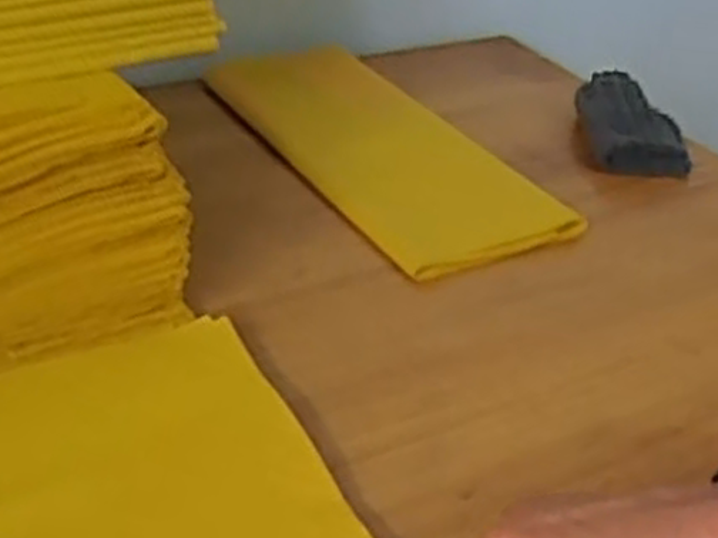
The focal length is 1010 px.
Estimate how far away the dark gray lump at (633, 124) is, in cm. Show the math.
Edges: (576, 130), (680, 130)
Actual span ≈ 7.3 cm
Span in the image = 680 - 576 = 104 px
Depth = focal length × actual span / span in the image = 1010 × 7.3 / 104 = 70.9 cm
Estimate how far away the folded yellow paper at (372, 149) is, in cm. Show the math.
Edges: (223, 63), (504, 258)
Actual span ≈ 22.9 cm
Span in the image = √((504 - 223)² + (258 - 63)²) = 342 px
Depth = focal length × actual span / span in the image = 1010 × 22.9 / 342 = 67.6 cm
